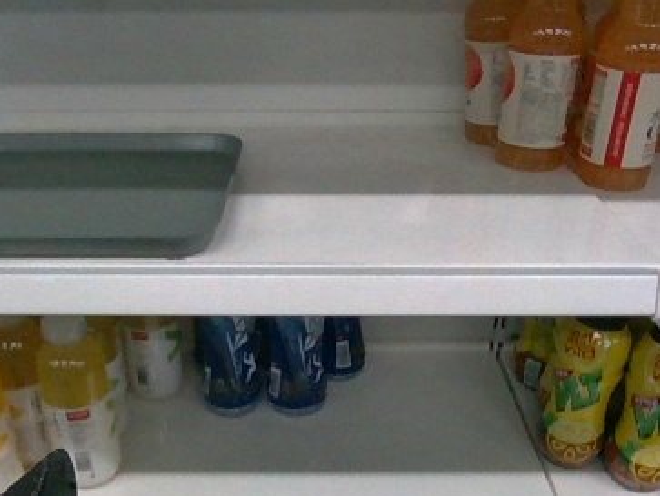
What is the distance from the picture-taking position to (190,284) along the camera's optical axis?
493 mm

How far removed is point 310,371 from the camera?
80.2 centimetres

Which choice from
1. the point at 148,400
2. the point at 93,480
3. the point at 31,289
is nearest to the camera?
the point at 31,289

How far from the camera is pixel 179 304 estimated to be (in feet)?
1.628

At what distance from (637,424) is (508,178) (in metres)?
0.268

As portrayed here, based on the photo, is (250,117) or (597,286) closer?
(597,286)

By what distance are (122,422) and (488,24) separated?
529mm

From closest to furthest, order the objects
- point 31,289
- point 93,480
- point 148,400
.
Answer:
point 31,289, point 93,480, point 148,400

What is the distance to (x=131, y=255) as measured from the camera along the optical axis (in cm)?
50.7

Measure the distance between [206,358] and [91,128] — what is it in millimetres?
287

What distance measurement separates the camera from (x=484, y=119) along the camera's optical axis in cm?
74.7

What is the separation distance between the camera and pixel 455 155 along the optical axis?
734 mm

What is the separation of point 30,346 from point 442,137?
46.7 cm

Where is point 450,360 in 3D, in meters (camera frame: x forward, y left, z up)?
(0.925, -0.151, -0.145)

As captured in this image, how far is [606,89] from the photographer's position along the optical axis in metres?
0.630

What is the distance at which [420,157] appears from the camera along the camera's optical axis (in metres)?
0.726

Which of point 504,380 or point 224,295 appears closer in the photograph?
point 224,295

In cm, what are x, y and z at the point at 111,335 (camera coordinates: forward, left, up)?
(70.0, 21.4, -8.6)

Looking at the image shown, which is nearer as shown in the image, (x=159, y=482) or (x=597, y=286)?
(x=597, y=286)

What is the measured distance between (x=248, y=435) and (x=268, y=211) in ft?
1.005

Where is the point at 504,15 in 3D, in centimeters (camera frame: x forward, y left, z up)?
(70.0, -16.1, 21.5)

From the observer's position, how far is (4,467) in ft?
2.178

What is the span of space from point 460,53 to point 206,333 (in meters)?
0.404
